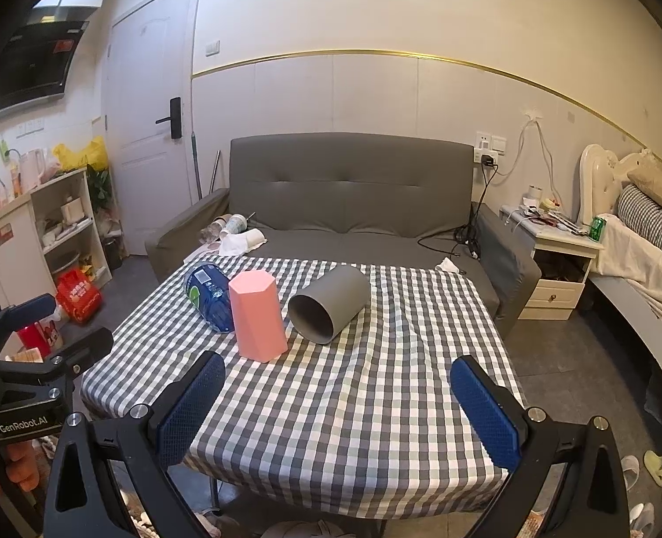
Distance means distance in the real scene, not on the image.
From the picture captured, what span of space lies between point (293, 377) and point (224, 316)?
121 mm

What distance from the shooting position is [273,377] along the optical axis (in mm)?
284

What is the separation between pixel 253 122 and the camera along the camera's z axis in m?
1.196

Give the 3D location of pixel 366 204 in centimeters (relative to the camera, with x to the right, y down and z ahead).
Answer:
(15.4, -28.6, 117.2)

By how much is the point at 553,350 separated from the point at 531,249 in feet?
1.594

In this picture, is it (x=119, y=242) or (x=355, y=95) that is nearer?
(x=355, y=95)

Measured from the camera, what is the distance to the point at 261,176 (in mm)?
1215

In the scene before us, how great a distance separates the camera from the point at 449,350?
31.5 centimetres

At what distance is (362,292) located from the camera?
0.355 metres

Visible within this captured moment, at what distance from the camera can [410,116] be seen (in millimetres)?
1080

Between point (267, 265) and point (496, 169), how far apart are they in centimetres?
115.7

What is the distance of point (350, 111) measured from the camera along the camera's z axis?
111.5 centimetres

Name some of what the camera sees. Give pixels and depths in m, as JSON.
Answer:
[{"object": "grey cup", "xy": [329, 303], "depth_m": 0.309}, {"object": "pink cup", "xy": [258, 317], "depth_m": 0.282}]

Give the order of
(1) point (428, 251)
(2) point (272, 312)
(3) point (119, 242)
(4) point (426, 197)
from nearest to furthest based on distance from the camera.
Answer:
1. (2) point (272, 312)
2. (1) point (428, 251)
3. (4) point (426, 197)
4. (3) point (119, 242)

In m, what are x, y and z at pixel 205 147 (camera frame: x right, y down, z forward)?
(-0.701, -0.679, 1.285)

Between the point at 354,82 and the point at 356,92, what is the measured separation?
0.177ft

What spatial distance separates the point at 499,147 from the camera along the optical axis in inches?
41.34

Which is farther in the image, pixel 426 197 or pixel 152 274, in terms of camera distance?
pixel 152 274
